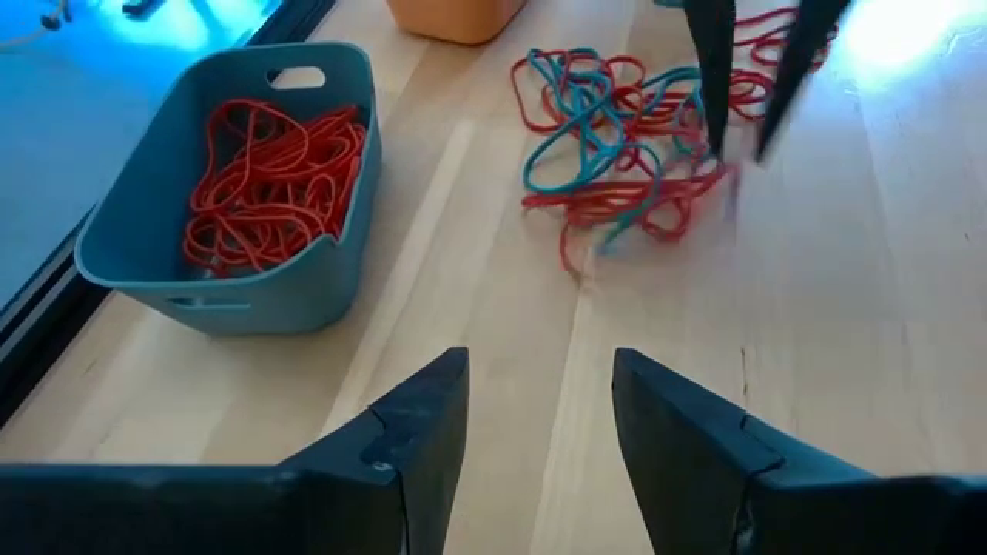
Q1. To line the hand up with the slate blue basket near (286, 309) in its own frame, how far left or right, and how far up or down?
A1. left by 99 millimeters, then down by 26 millimeters

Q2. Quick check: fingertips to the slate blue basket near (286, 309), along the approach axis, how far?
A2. 95 millimeters

